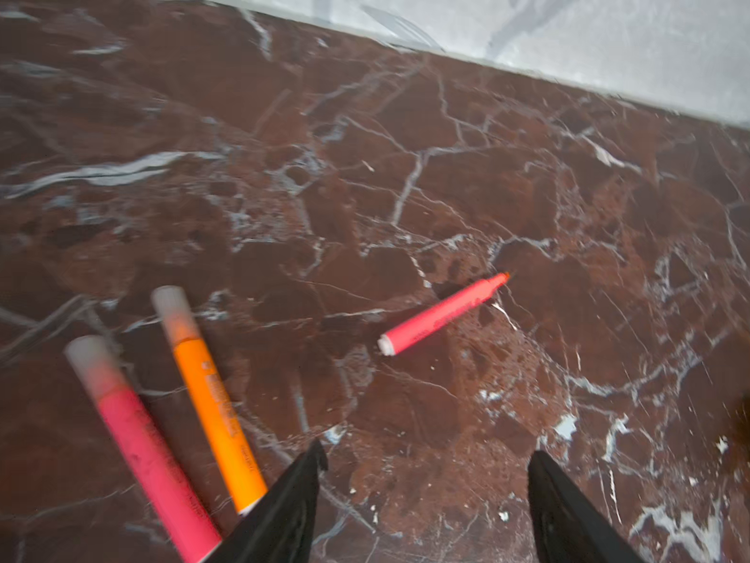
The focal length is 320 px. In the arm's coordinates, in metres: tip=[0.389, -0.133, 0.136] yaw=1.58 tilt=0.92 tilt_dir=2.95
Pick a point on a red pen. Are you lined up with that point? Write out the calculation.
Red pen: pixel (442, 315)
Going straight down, the gripper lands at: (369, 457)
Gap right in the image ≈ 0.046 m
Gap up in the image ≈ 0.089 m
Image right, in the arm's axes = (cos(yaw), sin(yaw)) = (cos(1.58), sin(1.58)) = (-0.009, 1.000)
Image up, in the arm's axes = (-sin(yaw), cos(yaw)) = (-1.000, -0.009)
Move = gap right × image right + gap up × image up = 0.046 × (-0.009, 1.000) + 0.089 × (-1.000, -0.009) = (-0.089, 0.045) m
New position = tip + move = (0.389, -0.133) + (-0.089, 0.045) = (0.300, -0.088) m
Length of the move = √((-0.089)² + 0.045²) = 0.100 m
Lined up (within 0.02 m)? 0.100 ≥ 0.02, so no
